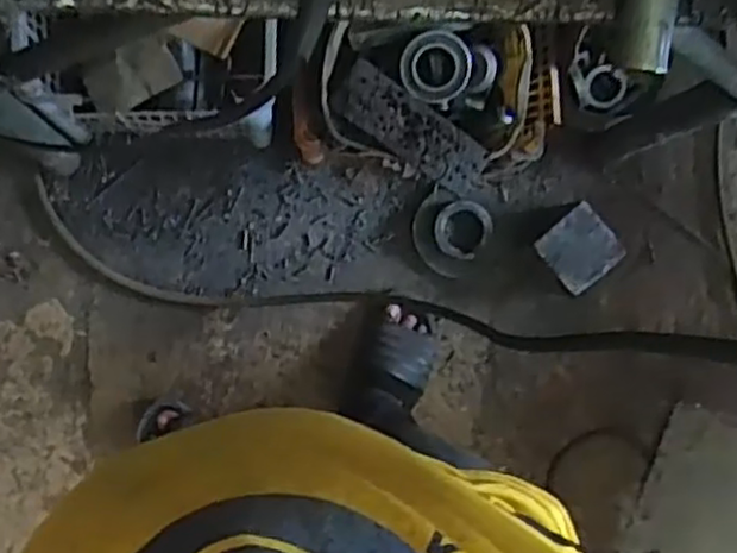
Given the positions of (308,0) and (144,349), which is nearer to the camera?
(308,0)

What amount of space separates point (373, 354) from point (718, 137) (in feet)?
1.970

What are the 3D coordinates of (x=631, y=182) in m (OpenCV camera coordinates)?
(0.384, -0.137, 1.267)

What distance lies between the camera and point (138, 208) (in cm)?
121.6

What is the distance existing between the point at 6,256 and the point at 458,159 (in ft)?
2.136

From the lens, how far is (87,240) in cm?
121.0

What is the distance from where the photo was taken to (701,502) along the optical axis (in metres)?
1.179

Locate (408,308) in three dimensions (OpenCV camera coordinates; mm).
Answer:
(57, 46, 1229)

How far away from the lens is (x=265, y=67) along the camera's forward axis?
98.4cm

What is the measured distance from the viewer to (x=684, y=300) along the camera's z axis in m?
1.286

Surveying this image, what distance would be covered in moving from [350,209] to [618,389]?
483 millimetres

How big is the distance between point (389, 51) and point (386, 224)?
27.6 cm

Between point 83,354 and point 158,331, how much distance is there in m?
0.112

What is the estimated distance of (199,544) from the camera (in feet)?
0.897

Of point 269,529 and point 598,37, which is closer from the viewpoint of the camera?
point 269,529

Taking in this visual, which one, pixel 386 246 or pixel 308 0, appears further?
pixel 386 246

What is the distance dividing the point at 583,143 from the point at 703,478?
49.2 cm

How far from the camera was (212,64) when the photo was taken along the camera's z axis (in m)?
1.074

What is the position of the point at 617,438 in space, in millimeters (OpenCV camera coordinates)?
(370, 241, 1287)

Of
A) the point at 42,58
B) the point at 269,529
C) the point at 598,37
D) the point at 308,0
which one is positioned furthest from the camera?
the point at 598,37

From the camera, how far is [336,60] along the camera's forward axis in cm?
105.7

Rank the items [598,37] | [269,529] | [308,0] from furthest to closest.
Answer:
[598,37]
[308,0]
[269,529]

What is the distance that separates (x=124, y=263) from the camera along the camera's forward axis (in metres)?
1.218
